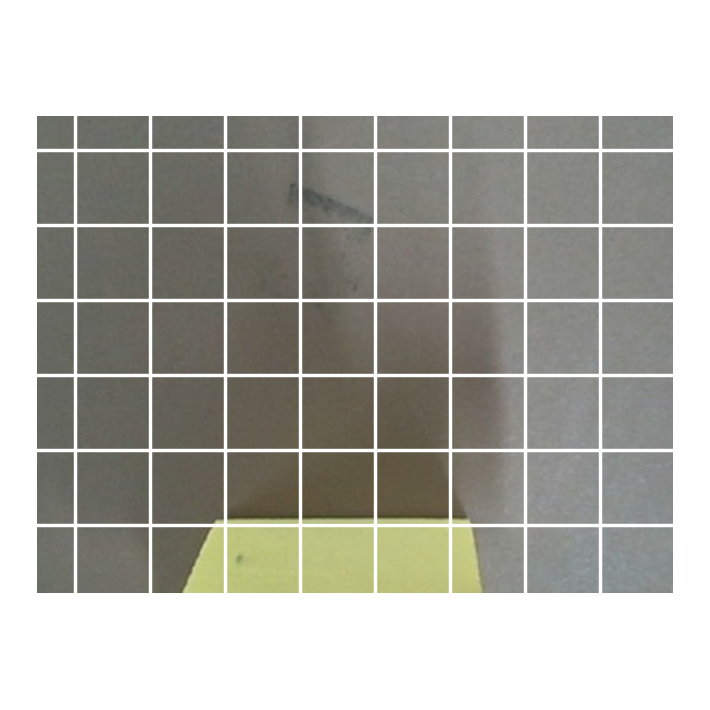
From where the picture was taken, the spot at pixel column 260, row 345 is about 170 mm away.
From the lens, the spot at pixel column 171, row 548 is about 181 mm away.
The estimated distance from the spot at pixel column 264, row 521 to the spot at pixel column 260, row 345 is 41 mm.
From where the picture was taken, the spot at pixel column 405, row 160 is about 161 mm away.
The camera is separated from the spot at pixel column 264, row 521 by 172 mm.
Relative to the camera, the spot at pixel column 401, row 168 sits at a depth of 161 mm.
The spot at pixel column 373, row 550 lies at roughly 157 mm from the camera.
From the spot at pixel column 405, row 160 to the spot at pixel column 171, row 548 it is 109 mm.
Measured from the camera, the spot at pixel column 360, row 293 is 167 mm away.
